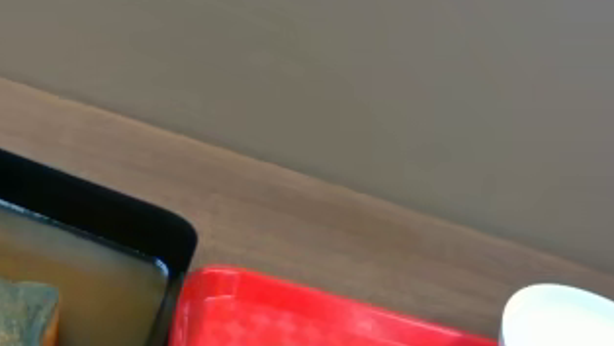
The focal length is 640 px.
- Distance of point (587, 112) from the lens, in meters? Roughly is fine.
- 0.65 meters
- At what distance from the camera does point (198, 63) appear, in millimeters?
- 578 millimeters
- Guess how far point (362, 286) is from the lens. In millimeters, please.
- 484 millimeters
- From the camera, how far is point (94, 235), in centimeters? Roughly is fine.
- 39 centimeters
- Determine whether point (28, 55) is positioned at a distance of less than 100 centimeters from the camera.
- yes
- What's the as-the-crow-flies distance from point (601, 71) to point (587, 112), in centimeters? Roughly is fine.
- 4 centimeters
